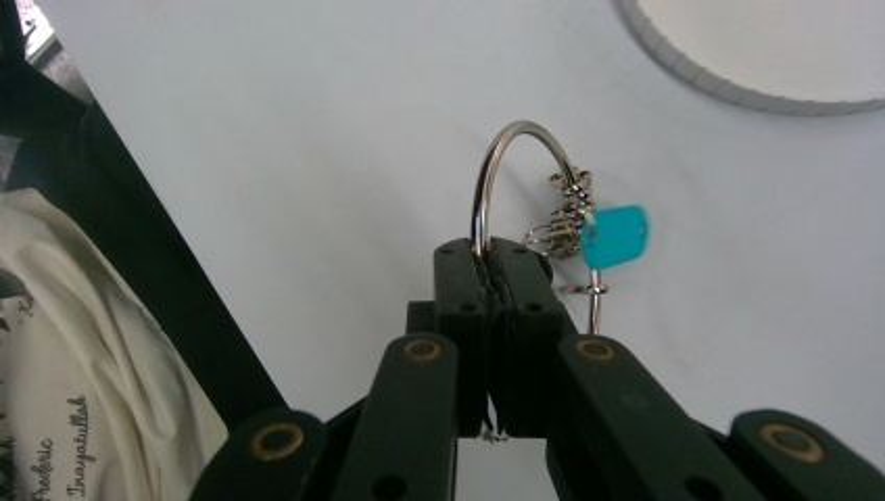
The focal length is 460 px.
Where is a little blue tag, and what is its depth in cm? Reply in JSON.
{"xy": [612, 245], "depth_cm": 18.2}
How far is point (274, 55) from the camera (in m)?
0.237
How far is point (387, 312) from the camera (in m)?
0.226
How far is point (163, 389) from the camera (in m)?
0.329
